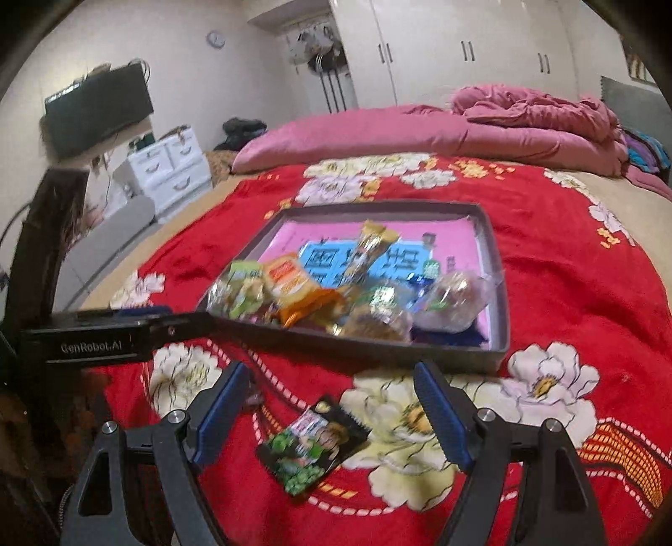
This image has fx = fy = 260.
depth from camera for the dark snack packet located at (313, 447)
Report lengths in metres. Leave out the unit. 0.144
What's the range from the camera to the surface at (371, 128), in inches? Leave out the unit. 24.3
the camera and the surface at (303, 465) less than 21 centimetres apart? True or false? true
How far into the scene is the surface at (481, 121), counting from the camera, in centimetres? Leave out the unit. 49.8
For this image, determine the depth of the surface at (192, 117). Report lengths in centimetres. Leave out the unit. 154.1
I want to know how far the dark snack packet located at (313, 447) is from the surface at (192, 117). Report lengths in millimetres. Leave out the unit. 2403
